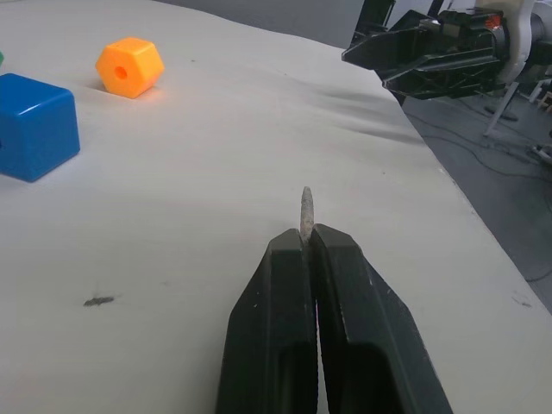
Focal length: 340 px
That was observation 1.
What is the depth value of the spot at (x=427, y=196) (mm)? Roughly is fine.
195 mm
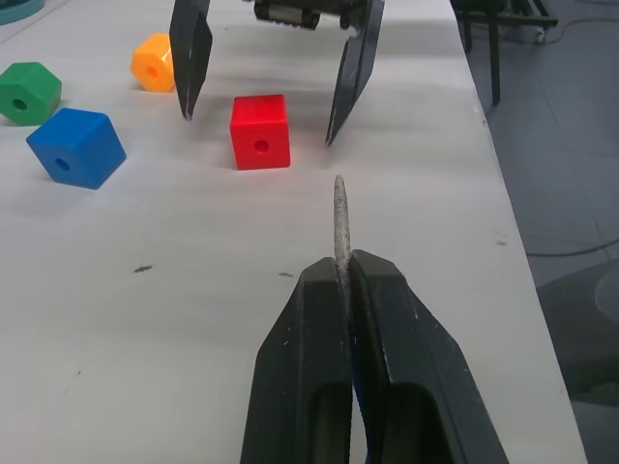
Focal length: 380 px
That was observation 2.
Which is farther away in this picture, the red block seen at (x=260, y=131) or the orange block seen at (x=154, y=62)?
the orange block
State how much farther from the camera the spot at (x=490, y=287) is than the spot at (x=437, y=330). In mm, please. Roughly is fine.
85 mm
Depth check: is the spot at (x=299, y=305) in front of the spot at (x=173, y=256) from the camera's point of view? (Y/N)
Y
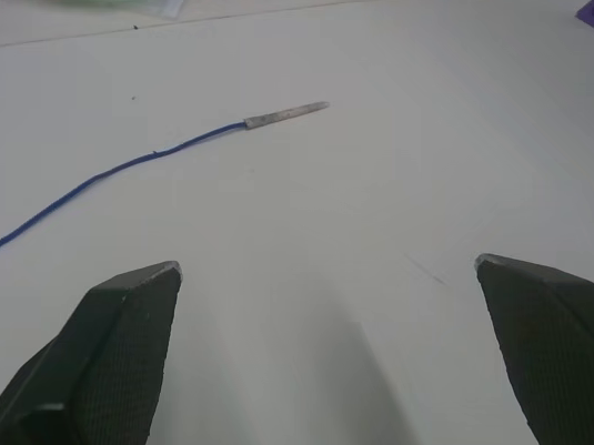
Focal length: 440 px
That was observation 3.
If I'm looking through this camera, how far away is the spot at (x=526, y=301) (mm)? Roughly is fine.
80 mm
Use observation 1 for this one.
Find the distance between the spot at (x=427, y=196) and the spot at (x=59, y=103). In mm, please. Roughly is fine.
186 mm
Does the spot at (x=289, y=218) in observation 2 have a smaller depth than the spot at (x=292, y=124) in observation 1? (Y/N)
Y
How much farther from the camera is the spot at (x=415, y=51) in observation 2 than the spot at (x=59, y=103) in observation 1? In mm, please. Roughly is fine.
171 mm
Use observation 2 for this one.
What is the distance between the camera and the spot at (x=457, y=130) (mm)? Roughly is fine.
228 mm
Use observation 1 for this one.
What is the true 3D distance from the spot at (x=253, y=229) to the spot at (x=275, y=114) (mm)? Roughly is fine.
133 mm
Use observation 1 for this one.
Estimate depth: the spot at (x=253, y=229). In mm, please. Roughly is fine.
136 mm
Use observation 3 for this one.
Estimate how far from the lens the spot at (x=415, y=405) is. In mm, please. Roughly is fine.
148 mm
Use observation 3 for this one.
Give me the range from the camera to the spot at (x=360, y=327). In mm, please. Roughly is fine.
168 mm
